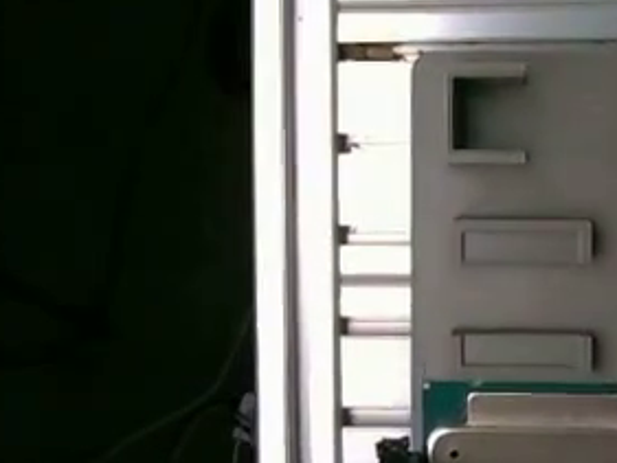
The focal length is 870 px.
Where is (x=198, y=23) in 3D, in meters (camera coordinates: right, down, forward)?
(-0.150, -0.289, 1.221)

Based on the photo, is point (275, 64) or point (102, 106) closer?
point (275, 64)

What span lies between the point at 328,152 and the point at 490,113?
0.073 meters

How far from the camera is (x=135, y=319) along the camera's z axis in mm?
1287

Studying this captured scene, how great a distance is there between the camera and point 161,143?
1.250 metres

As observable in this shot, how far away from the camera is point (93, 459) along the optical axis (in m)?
1.325

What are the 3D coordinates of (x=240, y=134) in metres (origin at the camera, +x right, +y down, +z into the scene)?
(-0.091, -0.135, 1.229)

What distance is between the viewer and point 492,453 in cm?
14.8

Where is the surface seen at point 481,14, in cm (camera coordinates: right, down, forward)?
(7.4, -9.4, 36.3)

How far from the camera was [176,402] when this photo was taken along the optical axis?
1290 millimetres

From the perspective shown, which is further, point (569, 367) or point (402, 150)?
point (402, 150)

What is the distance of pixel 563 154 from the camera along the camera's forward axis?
353mm

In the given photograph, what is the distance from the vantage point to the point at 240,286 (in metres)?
1.253

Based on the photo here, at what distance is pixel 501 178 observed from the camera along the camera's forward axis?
0.360 meters

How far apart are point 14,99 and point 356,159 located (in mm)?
1007

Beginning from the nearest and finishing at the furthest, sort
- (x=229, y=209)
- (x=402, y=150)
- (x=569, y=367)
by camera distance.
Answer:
(x=569, y=367) < (x=402, y=150) < (x=229, y=209)

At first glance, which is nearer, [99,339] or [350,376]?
[350,376]

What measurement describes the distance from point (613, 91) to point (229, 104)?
0.919 meters

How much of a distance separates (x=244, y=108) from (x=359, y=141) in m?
0.859

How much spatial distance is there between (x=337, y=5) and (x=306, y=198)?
0.281 feet

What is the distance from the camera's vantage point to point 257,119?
38.7 cm

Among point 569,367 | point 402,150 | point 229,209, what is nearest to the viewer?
point 569,367

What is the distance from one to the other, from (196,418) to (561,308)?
3.240 ft
